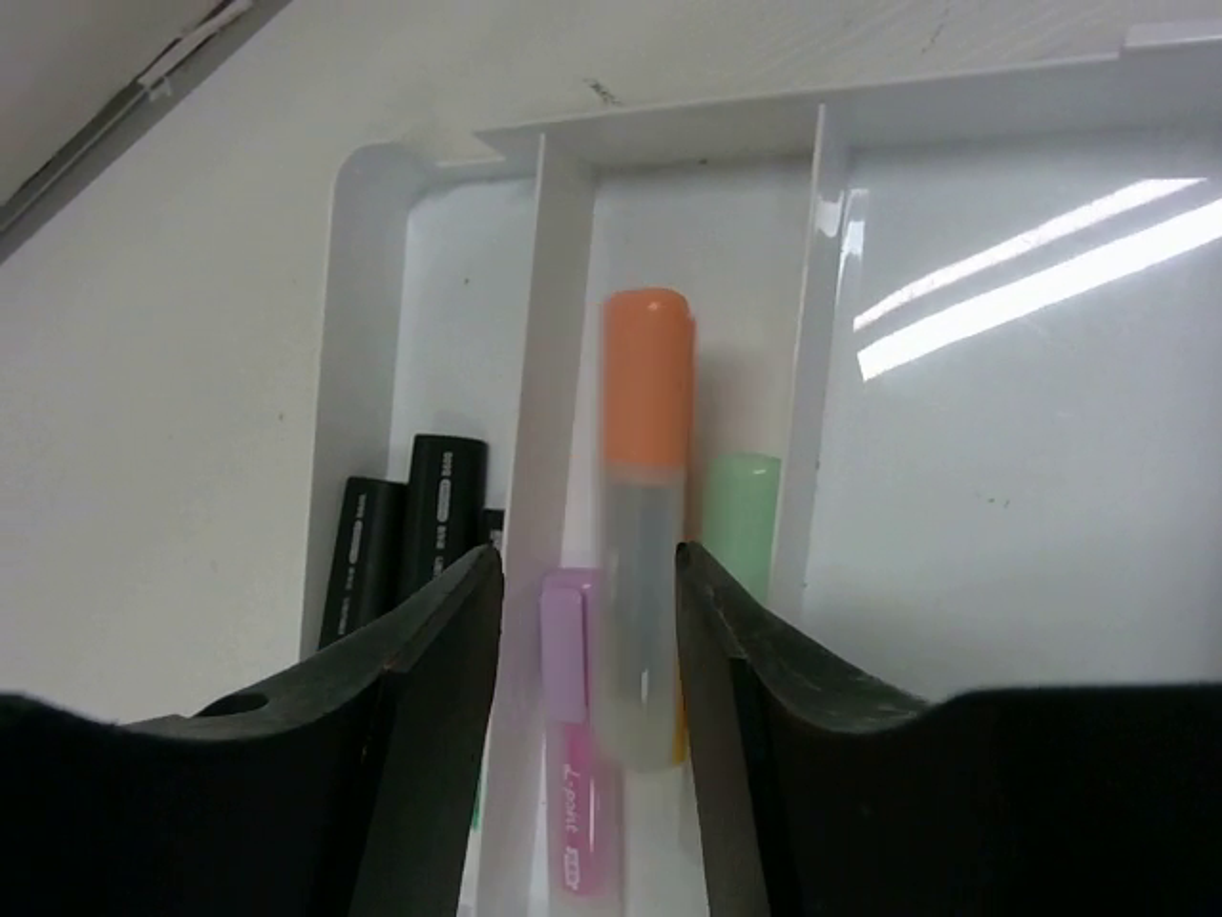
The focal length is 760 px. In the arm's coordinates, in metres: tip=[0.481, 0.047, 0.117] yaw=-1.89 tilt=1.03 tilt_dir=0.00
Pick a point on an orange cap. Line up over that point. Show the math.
Orange cap: at (646, 323)
Spot straight below the gripper: (731, 547)
Error right in the picture: about -0.006 m
Error up in the picture: about 0.058 m
Picture right, in the arm's axes = (cos(yaw), sin(yaw)) = (cos(-1.89), sin(-1.89)) = (-0.314, -0.949)
Picture up, in the arm's axes = (-sin(yaw), cos(yaw)) = (0.949, -0.314)
Move = error right * picture right + error up * picture up = -0.006 * (-0.314, -0.949) + 0.058 * (0.949, -0.314) = (0.057, -0.013) m
Goal = tip + move = (0.481, 0.047) + (0.057, -0.013) = (0.538, 0.034) m
Length of the move = sqrt(0.057^2 + (-0.013)^2) = 0.058 m
Lined up already (within 0.02 m)? 0.058 >= 0.02, so no
